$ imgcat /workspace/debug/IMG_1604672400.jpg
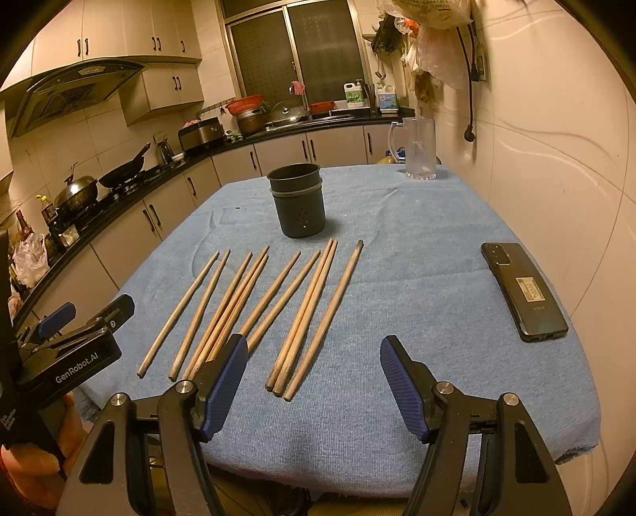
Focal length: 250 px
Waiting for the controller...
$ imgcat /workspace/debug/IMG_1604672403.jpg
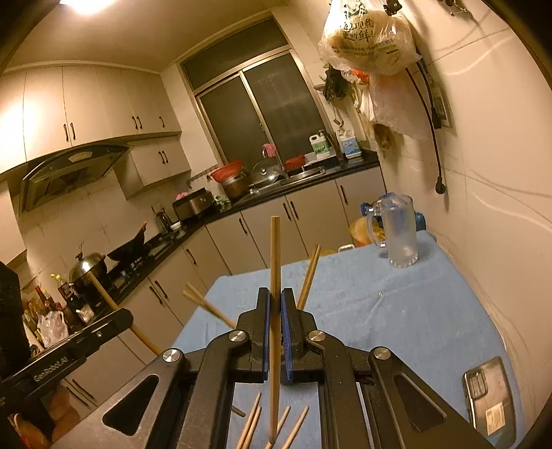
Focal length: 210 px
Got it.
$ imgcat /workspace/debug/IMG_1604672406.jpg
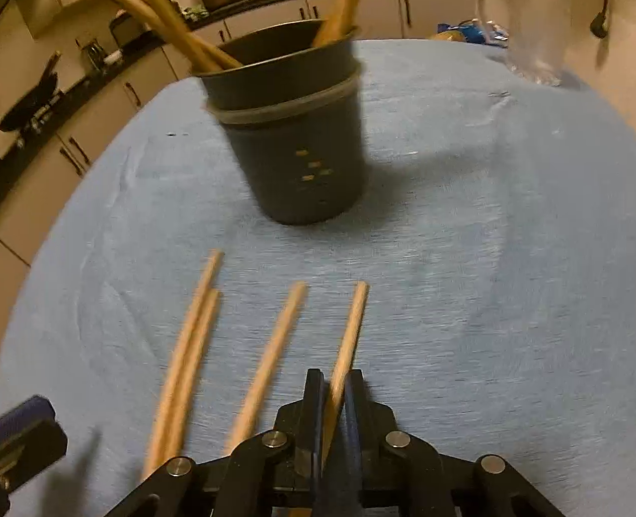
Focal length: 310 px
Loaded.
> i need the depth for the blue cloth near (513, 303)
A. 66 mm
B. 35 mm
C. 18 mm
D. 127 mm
D
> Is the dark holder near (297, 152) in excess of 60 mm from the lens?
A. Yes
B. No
A
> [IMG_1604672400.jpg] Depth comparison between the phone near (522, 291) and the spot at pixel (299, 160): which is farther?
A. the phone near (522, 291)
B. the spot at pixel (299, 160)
B
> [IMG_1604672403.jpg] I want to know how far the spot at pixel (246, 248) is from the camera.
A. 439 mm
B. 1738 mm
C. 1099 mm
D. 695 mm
B
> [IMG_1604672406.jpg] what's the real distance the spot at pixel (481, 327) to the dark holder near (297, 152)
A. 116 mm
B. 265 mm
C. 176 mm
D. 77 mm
A
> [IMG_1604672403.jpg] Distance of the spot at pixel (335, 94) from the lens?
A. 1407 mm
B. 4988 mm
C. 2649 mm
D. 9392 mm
A
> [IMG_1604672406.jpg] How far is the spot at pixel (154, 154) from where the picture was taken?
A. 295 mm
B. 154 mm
A
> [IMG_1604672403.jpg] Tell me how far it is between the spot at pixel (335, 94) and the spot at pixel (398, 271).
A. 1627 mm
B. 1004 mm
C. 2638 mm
A
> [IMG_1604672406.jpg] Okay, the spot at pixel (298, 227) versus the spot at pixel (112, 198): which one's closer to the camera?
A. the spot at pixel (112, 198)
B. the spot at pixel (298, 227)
B
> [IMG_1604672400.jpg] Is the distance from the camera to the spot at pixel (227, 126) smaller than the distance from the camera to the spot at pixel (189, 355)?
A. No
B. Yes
A
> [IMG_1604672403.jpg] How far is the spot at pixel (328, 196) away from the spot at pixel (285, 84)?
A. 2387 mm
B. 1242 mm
B
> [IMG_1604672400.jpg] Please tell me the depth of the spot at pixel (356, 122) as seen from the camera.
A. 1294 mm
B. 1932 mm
A
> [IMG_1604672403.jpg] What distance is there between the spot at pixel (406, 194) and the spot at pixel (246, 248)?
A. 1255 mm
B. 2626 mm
A
